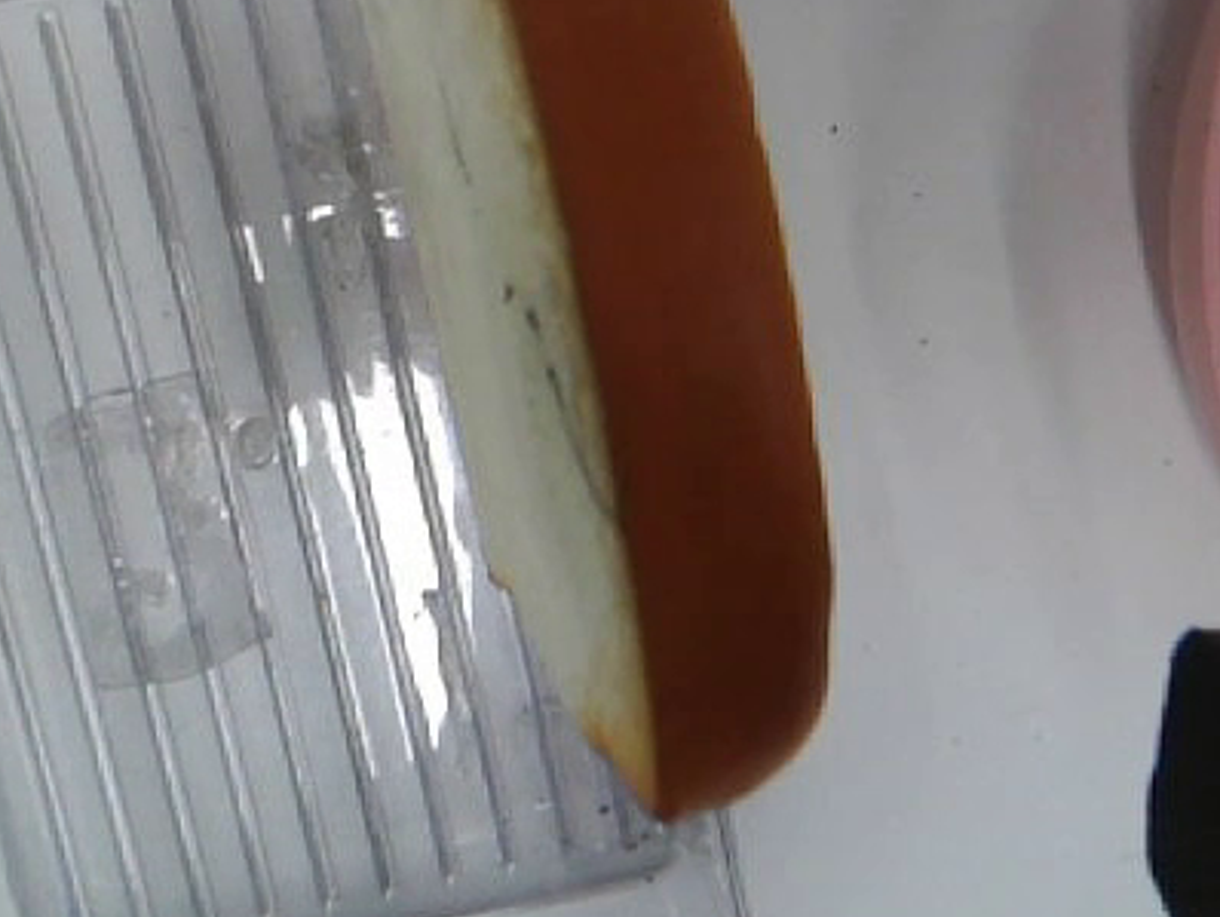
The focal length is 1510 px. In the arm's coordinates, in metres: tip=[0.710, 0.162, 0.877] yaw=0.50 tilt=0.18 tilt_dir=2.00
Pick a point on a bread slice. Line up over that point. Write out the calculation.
Bread slice: pixel (587, 194)
Going straight down, the gripper lands at: (546, 592)
Gap right in the picture ≈ 0.002 m
Gap up in the picture ≈ 0.043 m
Picture right, in the arm's axes = (cos(yaw), sin(yaw)) = (cos(0.50), sin(0.50)) = (0.878, 0.479)
Picture up, in the arm's axes = (-sin(yaw), cos(yaw)) = (-0.479, 0.878)
Move = gap right · picture right + gap up · picture up = 0.002 · (0.878, 0.479) + 0.043 · (-0.479, 0.878) = (-0.019, 0.039) m
Target = tip + move = (0.710, 0.162) + (-0.019, 0.039) = (0.691, 0.201) m
Distance to move = √((-0.019)² + 0.039²) = 0.043 m
Lined up to begin with (within 0.02 m)? 0.043 ≥ 0.02, so no
